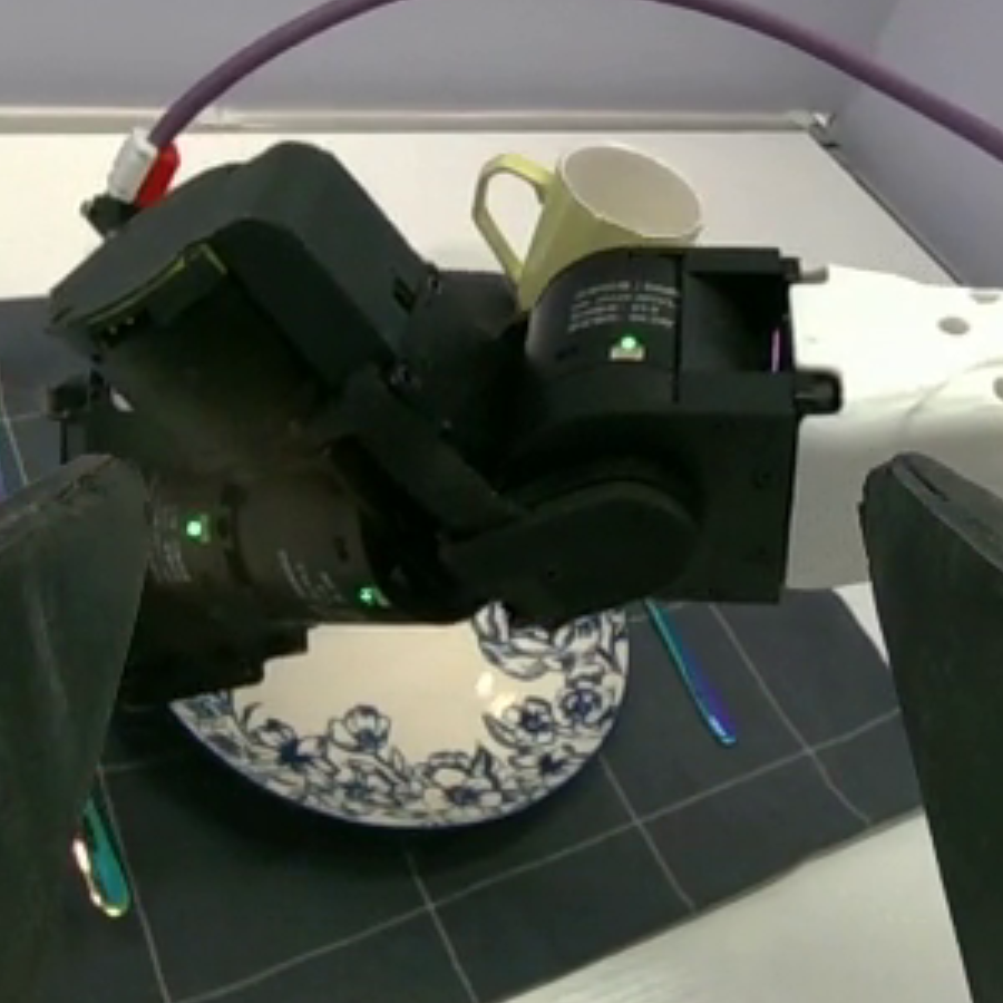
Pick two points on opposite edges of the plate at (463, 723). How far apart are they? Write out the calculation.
Real span: about 17.0 cm
Edge pixels: (211, 751), (622, 697)
Apparent span = sqrt((622 - 211)^2 + (751 - 697)^2) = 415 px
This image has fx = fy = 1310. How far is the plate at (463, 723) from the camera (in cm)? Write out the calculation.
Distance from the camera = focal length * real span / apparent span = 1310 * 17.0 / 415 = 53.7 cm
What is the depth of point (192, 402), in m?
0.292
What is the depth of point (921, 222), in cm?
106.3
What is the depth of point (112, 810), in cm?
45.7
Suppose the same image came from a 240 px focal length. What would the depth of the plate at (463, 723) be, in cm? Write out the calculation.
Distance from the camera = focal length * real span / apparent span = 240 * 17.0 / 415 = 9.8 cm
